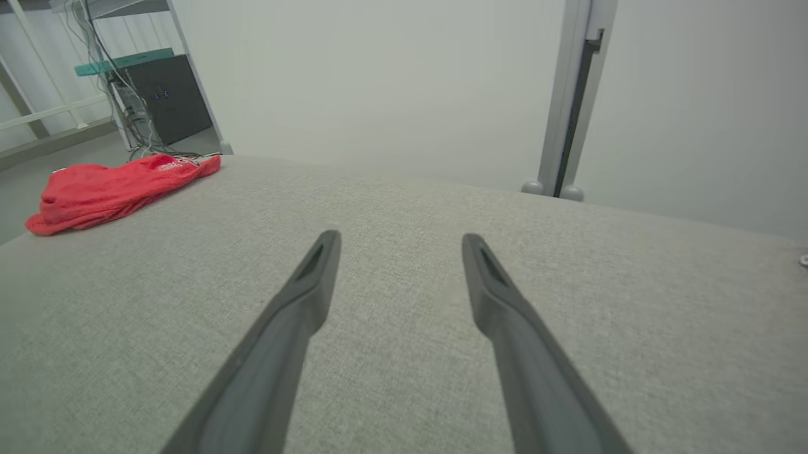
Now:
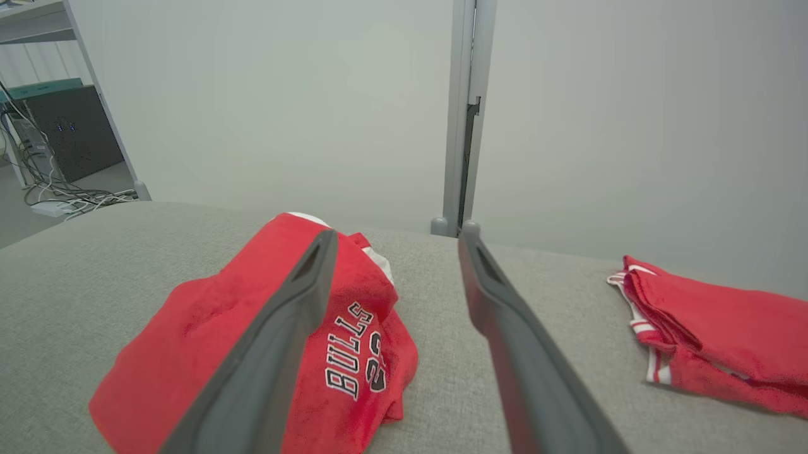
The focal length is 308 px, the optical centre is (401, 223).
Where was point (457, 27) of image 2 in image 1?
out of view
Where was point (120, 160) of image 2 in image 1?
[209, 124]
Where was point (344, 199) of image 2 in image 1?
[423, 159]
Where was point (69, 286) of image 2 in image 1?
[160, 229]
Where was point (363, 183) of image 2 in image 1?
[446, 140]
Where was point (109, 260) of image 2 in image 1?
[198, 206]
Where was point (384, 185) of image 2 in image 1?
[469, 143]
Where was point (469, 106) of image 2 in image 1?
[587, 42]
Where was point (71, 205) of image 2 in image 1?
hidden
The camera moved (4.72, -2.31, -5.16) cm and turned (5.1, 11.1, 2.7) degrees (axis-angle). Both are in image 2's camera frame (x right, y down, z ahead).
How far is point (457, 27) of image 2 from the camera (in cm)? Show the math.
Match in image 1: out of view, so can't triangulate
Depth by eye ≈ 50.9 cm
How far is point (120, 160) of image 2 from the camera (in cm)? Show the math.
Match in image 1: (209, 124)
Lens distortion: too large to triangulate
Depth by eye ≈ 181.8 cm
